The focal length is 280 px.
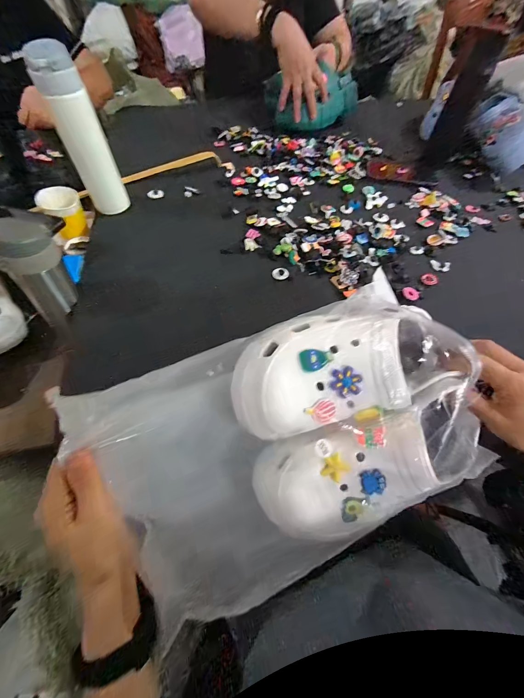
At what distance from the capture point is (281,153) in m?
0.70

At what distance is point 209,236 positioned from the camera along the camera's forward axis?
1.779 feet

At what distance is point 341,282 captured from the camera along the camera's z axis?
480 mm

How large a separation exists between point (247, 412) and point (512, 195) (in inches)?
31.89

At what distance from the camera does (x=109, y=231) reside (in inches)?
21.62

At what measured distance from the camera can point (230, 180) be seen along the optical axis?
634 mm

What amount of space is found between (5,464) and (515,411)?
71.0cm

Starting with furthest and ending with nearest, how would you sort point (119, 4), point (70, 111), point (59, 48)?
point (119, 4) → point (70, 111) → point (59, 48)

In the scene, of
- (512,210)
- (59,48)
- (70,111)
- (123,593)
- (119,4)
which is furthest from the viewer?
(119,4)

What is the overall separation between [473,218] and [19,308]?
0.92 m

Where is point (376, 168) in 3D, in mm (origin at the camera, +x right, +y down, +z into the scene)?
(281, -443, 697)

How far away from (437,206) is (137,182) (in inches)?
26.05

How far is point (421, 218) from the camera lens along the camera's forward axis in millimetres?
590

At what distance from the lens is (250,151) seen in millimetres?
713

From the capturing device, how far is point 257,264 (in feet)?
1.64

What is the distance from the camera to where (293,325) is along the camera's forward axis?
27.9 cm

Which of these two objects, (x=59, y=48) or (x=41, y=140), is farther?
(x=41, y=140)

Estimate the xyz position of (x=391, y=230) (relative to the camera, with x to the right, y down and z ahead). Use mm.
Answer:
(255, -233, 559)

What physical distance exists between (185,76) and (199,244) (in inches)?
86.15

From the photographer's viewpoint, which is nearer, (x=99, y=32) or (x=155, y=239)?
(x=155, y=239)

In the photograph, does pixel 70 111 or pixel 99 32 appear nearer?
pixel 70 111

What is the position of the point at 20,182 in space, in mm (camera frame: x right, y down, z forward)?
(-615, -423, 722)

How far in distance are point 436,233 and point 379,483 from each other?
508 mm
